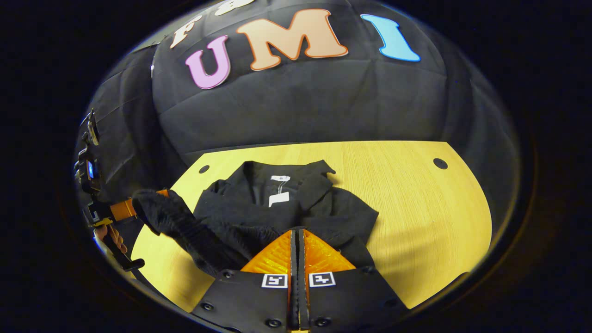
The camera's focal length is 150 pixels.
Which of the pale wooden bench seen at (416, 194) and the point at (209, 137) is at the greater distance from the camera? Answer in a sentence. My answer is the point at (209, 137).
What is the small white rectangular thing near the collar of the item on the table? A tag or label
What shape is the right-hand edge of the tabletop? The right-hand edge of the tabletop looks curved and rounded.
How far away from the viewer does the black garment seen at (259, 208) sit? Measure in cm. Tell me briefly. Approximately 29.7 cm.
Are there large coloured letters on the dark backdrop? Yes, there are.
